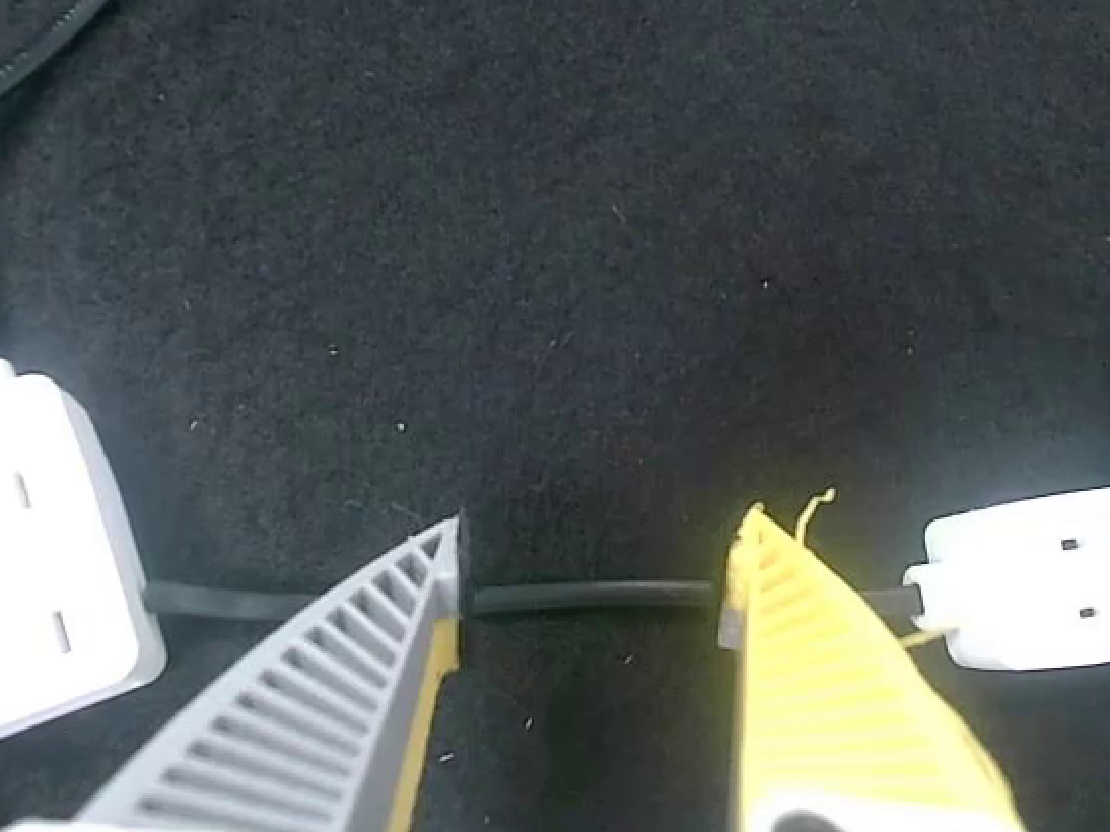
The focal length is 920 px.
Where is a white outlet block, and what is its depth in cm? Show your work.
Pixel: (13, 569)
Edge pixels: (48, 378), (48, 721)
Span in pixels = 721 - 378 = 343 px
Physical span ≈ 5.4 cm
Depth = focal length * physical span / span in pixels = 920 * 5.4 / 343 = 14.5 cm
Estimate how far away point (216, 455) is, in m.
0.17
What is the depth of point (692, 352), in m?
0.19
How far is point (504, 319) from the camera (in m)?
0.18
